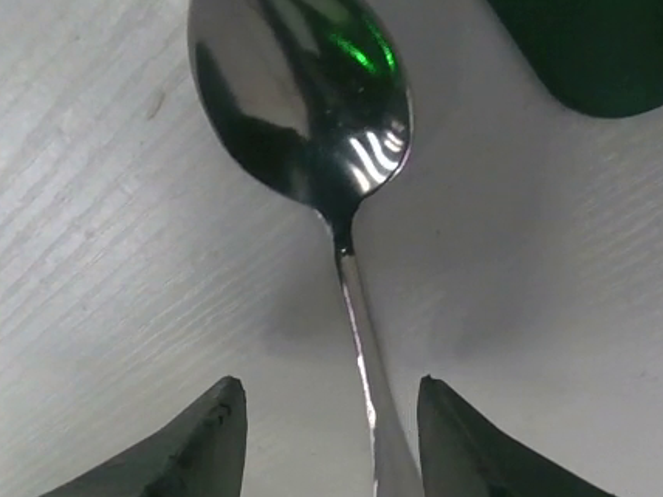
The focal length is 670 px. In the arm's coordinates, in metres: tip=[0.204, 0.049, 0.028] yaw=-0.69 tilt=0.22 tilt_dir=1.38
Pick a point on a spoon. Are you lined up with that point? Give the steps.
Spoon: at (296, 70)
Where the gripper would land: (339, 344)
Error right in the image ≈ -0.005 m
Error up in the image ≈ 0.072 m
Image right, in the arm's axes = (cos(yaw), sin(yaw)) = (cos(-0.69), sin(-0.69)) = (0.771, -0.637)
Image up, in the arm's axes = (-sin(yaw), cos(yaw)) = (0.637, 0.771)
Move = error right · image right + error up · image up = -0.005 · (0.771, -0.637) + 0.072 · (0.637, 0.771) = (0.042, 0.059) m
Goal = tip + move = (0.204, 0.049) + (0.042, 0.059) = (0.246, 0.108) m
Length of the move = √(0.042² + 0.059²) = 0.072 m
Lined up (within 0.02 m)? 0.072 ≥ 0.02, so no
